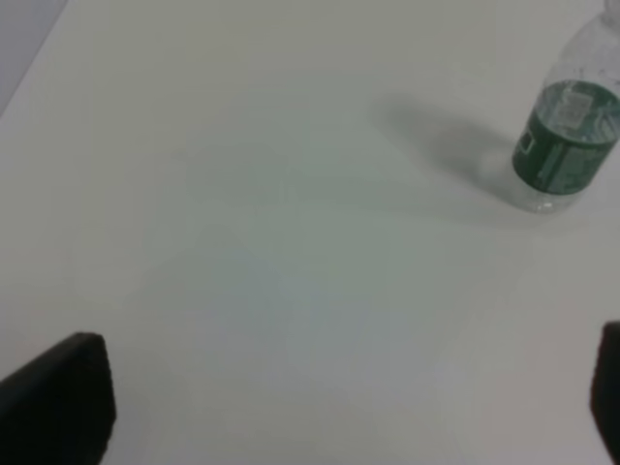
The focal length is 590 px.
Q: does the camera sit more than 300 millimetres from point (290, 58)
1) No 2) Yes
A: 2
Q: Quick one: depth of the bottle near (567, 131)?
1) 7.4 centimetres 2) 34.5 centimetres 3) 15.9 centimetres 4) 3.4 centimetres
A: 2
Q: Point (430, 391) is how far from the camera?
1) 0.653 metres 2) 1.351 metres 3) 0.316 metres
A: 3
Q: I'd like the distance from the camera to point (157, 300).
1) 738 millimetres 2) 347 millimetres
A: 2
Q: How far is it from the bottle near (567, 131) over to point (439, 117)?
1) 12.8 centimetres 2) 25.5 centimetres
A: 1
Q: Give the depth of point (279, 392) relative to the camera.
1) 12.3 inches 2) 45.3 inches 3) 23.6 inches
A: 1
